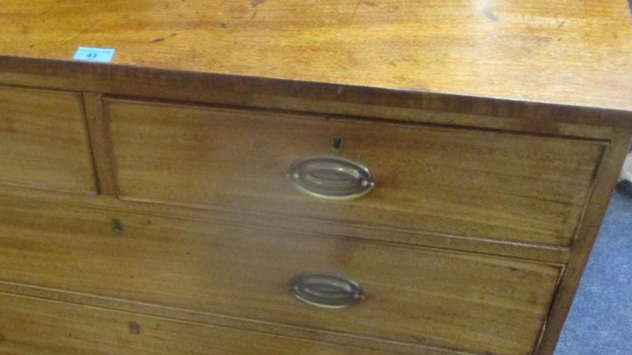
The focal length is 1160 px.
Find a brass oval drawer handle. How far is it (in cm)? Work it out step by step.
Location: (331, 177)
Edges: (288, 173), (373, 182)
Size in pixels = sqrt((373 - 288)^2 + (182 - 173)^2) = 85 px
Physical size ≈ 10.2 cm
Depth = focal length * physical size / size in pixels = 1160 * 10.2 / 85 = 139.2 cm
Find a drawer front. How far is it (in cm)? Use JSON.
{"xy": [180, 259], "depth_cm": 156.4}
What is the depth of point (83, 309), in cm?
169.8
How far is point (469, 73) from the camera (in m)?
1.294
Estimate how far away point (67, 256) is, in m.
1.625
